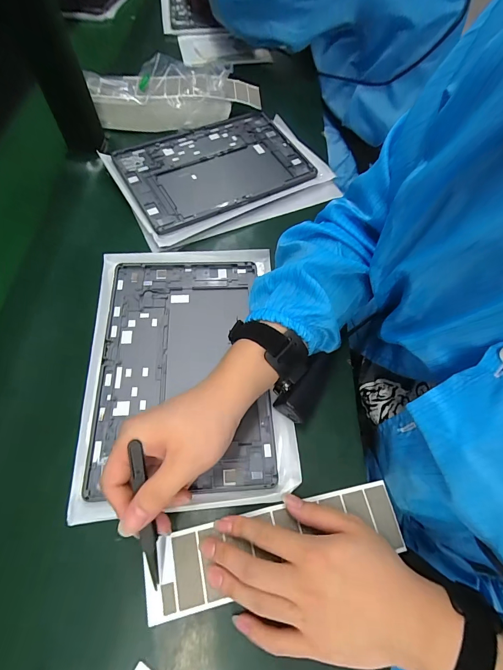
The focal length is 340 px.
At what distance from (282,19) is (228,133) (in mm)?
249

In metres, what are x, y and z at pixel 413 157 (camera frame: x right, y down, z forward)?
(0.124, -0.136, 0.262)

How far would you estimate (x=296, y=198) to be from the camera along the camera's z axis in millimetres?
485

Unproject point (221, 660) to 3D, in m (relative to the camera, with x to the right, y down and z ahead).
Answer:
(-0.022, 0.239, 0.250)

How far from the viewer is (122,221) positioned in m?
0.442

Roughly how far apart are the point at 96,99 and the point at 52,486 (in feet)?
1.746

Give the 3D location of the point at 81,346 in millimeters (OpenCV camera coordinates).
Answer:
(-182, 12, 365)

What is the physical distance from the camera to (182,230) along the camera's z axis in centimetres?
44.3

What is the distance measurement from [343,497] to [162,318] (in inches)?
10.10

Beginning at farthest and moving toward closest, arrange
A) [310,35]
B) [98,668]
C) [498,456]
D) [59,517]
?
[310,35], [59,517], [98,668], [498,456]

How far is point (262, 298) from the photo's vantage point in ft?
1.052

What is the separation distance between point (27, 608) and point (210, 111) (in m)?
0.633

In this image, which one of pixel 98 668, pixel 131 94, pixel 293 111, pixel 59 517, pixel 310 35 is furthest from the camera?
pixel 293 111

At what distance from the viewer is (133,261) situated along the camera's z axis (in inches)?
16.26

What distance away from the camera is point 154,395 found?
0.339 metres

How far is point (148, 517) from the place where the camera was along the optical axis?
0.766ft

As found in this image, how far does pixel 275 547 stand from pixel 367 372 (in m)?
0.194

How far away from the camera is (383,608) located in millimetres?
232

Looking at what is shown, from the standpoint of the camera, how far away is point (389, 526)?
30.2 centimetres

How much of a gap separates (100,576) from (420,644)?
24.0 cm

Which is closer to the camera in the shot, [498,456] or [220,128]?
[498,456]

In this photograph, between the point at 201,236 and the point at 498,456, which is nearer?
the point at 498,456

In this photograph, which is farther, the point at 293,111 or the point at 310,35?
the point at 293,111
